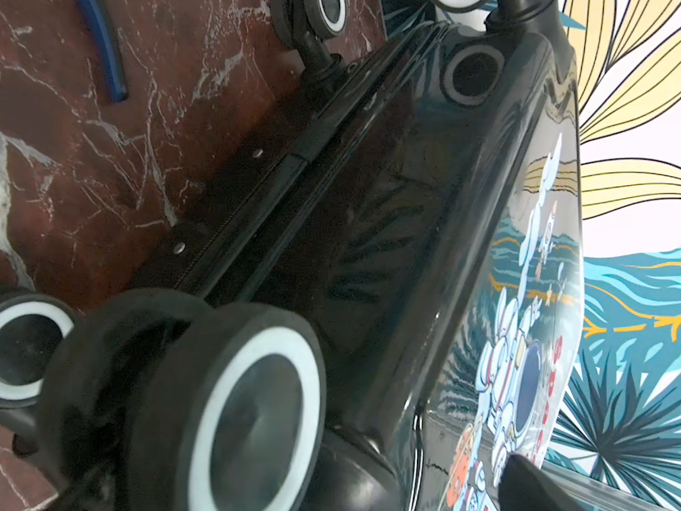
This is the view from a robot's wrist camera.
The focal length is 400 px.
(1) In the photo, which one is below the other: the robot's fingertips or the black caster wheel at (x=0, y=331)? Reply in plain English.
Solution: The robot's fingertips appear below the black caster wheel at (x=0, y=331) in the photo.
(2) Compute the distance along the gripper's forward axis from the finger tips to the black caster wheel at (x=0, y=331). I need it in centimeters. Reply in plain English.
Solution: The forward offset of the black caster wheel at (x=0, y=331) from the gripper's fingertips along the gripper's axis is 9.2 centimeters.
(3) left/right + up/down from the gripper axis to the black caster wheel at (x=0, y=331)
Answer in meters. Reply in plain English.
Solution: The sideways and vertical offset from the gripper's axis to the black caster wheel at (x=0, y=331) is 0.149 meters left and 0.033 meters down.
